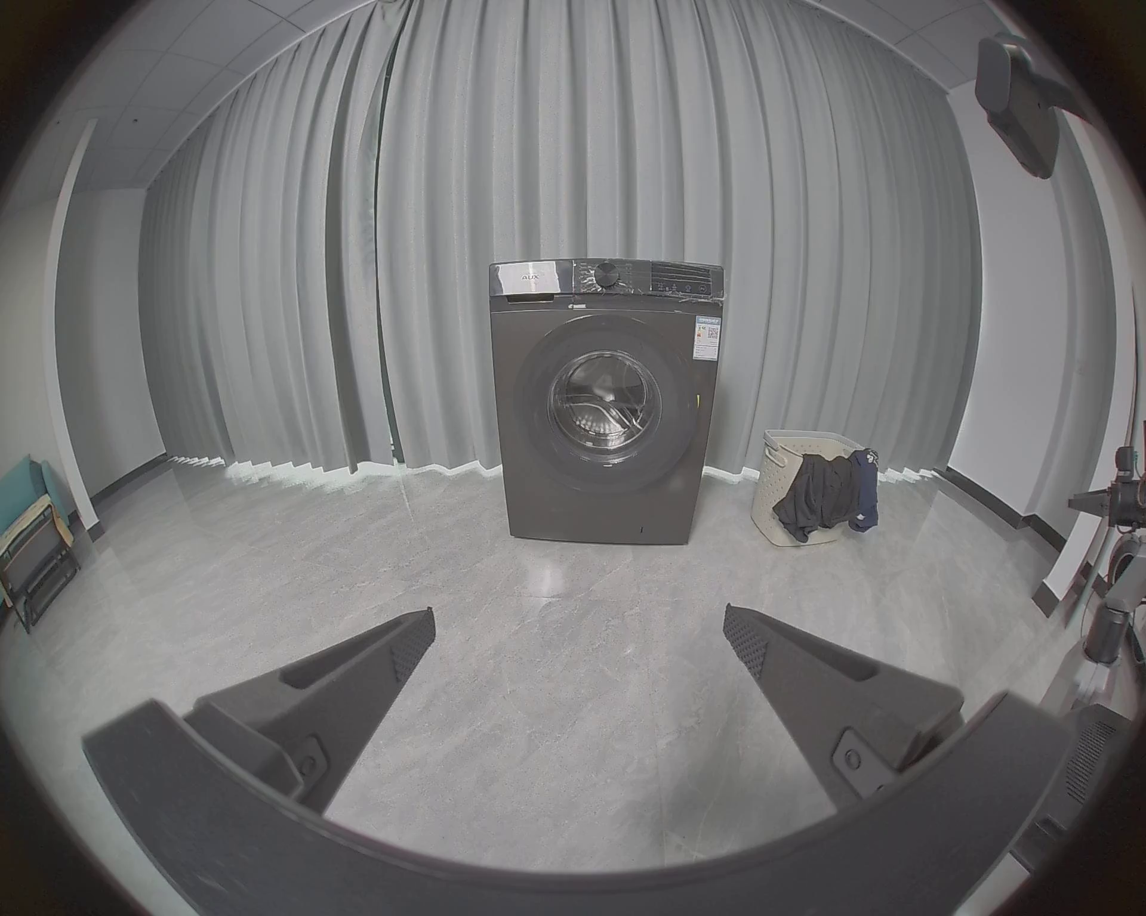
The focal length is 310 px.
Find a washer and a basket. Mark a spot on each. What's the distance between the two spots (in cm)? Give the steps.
Washer: at (606, 351), depth: about 75.8 cm
Basket: at (785, 453), depth: about 86.9 cm
Difference across the image: about 64.5 cm
Depth difference = 86.9 - 75.8 = 11.1 cm
Distance = sqrt(difference across the image^2 + depth difference^2) = sqrt(64.5^2 + 11.1^2) = 65.4 cm
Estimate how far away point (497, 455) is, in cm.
145.7
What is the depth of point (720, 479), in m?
1.435
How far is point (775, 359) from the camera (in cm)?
123.0
